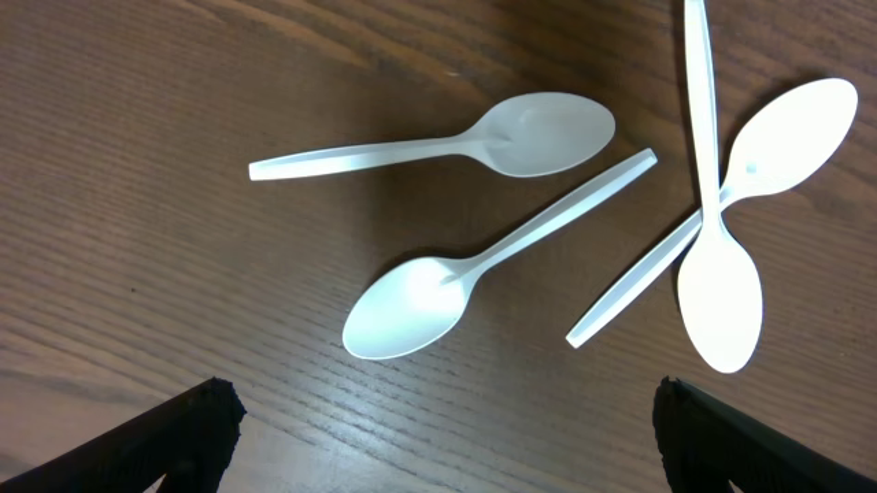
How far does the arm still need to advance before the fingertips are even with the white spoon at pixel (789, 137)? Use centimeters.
13.4
